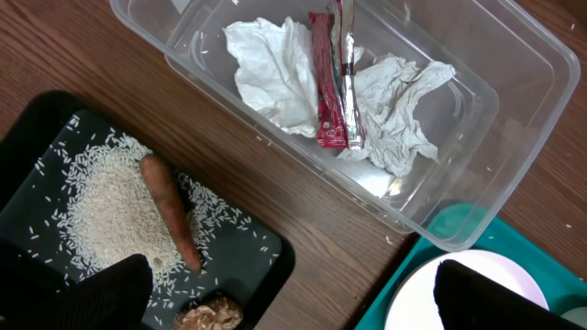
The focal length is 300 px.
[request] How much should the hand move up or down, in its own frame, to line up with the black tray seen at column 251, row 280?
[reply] down by 16.9 cm
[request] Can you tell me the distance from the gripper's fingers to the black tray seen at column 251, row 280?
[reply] 23.3 cm
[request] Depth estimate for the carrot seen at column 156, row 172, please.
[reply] 27.2 cm
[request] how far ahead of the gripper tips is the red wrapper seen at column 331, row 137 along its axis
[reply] 18.2 cm
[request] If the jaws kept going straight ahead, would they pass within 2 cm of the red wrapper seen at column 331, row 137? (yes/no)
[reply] no
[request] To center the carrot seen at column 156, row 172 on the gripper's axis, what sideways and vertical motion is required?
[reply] left by 12.7 cm / down by 5.3 cm
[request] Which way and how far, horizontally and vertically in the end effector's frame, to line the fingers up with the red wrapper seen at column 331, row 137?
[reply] right by 3.3 cm / down by 2.2 cm
